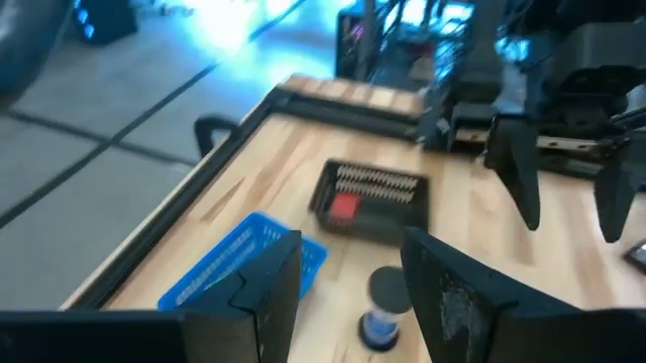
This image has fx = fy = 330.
side offset the blue basket at x=258, y=230 (centimeters; use signs: + is left): 9.6
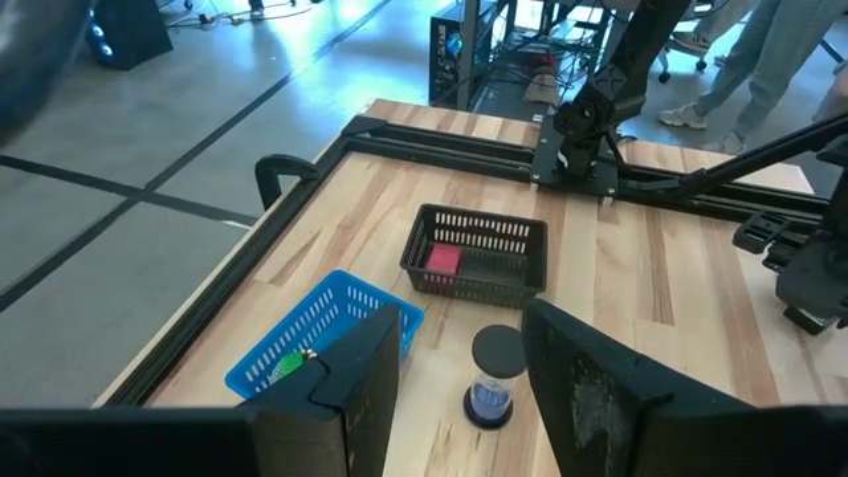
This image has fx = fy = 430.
side offset the blue basket at x=342, y=300 (centimeters; count left as positive): 10.2
